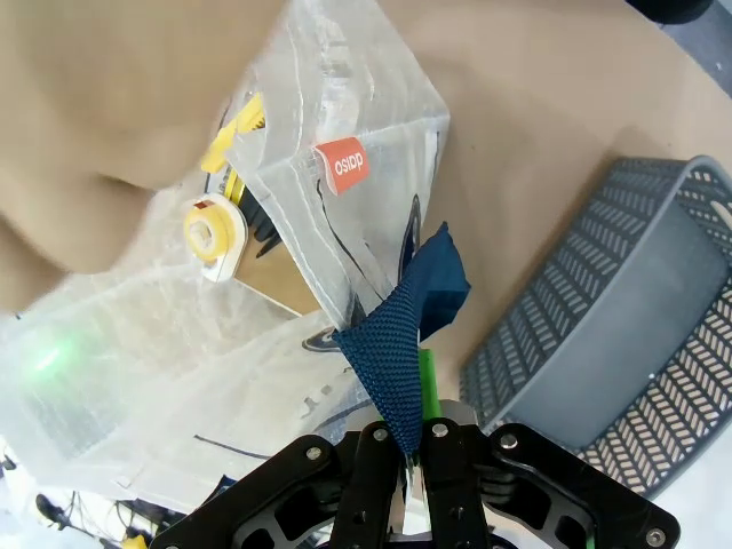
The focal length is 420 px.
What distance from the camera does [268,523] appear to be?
81 millimetres

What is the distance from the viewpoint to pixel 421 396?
114mm

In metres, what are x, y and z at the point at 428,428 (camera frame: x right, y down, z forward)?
(0.018, 0.037, 0.105)

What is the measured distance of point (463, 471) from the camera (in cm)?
8.5

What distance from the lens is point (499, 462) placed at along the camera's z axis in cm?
9.0

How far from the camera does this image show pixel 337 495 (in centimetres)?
9.5

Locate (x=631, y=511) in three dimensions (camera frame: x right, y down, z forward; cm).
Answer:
(5.7, 4.7, 6.5)

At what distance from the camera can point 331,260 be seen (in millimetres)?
120

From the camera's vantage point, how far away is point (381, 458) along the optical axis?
0.094 meters

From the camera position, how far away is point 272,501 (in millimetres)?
82

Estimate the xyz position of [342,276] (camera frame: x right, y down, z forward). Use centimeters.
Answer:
(-0.5, -0.3, 12.1)

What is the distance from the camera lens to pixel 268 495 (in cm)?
8.3
